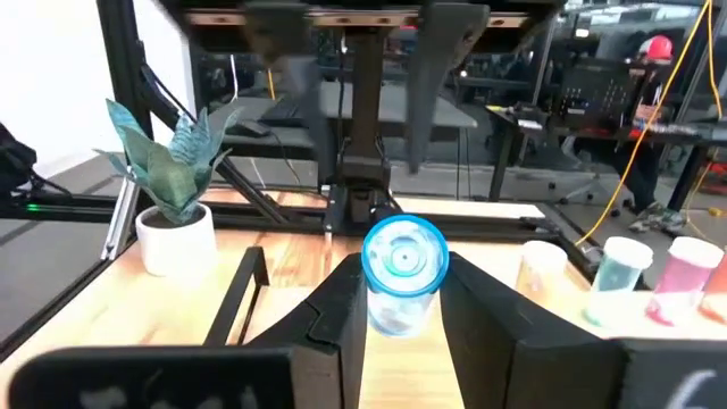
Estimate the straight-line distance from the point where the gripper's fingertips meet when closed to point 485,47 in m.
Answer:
0.148

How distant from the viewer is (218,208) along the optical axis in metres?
0.676

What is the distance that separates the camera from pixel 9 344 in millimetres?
383

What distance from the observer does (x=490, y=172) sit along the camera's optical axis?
137.78 inches

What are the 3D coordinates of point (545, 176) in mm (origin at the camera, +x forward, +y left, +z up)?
(3361, -1605, 246)

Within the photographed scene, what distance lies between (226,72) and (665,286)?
3651 mm

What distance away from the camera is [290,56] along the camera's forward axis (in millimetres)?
176

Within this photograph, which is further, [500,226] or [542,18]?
[500,226]

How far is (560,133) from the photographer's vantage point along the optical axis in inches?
83.26

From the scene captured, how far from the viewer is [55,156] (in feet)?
8.244

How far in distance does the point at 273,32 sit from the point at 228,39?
3.2cm

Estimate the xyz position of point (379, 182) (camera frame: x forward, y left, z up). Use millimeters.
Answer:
(604, -14, 35)

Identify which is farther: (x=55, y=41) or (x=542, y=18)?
(x=55, y=41)

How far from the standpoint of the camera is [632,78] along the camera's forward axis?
1981 millimetres

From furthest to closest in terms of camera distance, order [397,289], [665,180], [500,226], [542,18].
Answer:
[665,180], [500,226], [542,18], [397,289]

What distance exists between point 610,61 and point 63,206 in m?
2.381

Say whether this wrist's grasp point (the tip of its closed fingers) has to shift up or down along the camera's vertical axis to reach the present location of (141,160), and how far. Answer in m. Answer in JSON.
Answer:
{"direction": "up", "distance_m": 0.070}

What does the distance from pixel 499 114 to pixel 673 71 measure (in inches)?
36.84

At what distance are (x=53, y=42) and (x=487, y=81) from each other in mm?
3350

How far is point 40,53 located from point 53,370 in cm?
323.5

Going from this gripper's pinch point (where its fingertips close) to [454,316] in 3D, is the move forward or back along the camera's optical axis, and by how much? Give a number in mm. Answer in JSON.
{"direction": "back", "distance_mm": 24}

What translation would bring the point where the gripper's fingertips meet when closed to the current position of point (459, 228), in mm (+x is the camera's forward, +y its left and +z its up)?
(576, -154, -29)

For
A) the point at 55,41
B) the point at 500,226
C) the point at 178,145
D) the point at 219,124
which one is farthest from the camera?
the point at 55,41

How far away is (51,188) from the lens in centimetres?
66.9

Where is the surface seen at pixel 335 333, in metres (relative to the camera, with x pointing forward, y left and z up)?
(0.061, 0.006, -0.022)

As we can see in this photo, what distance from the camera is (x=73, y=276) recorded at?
1.702 ft

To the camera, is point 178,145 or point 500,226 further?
point 500,226
